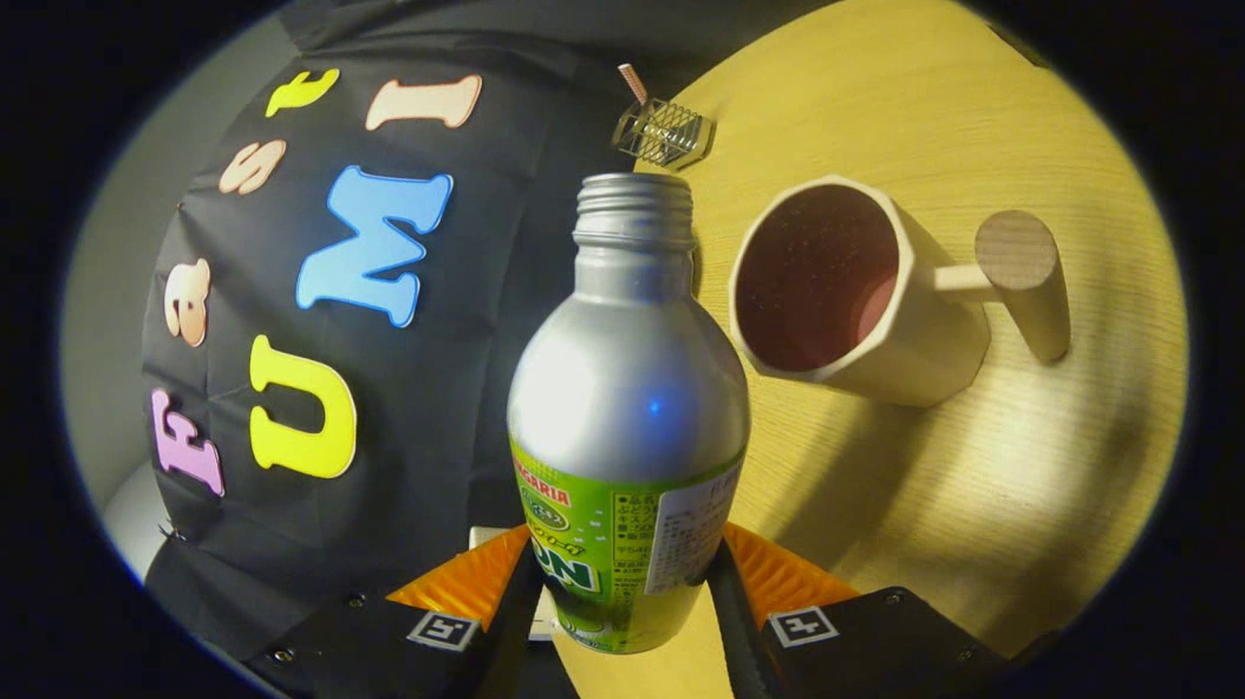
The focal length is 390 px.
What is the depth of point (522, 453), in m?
0.09
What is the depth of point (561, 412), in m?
0.08
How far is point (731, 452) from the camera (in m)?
0.09
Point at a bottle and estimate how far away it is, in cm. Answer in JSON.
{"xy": [626, 406], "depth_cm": 7.6}
